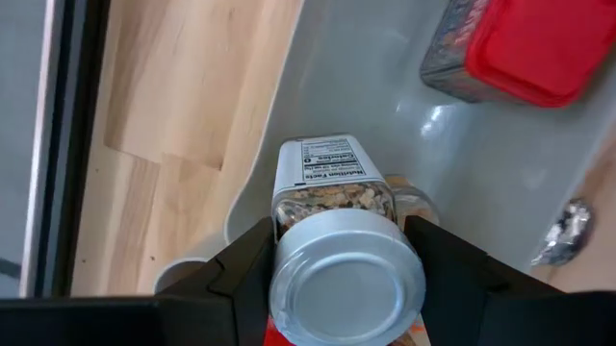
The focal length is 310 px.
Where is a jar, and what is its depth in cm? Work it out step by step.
Position in the image: (347, 289)
Edge pixels: (278, 239), (406, 239)
Span in the image = 406 - 278 = 128 px
True span ≈ 3.5 cm
Depth = focal length · true span / span in the image = 310 · 3.5 / 128 = 8.5 cm
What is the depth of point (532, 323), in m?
0.051
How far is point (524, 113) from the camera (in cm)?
17.2
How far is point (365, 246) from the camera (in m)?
0.080
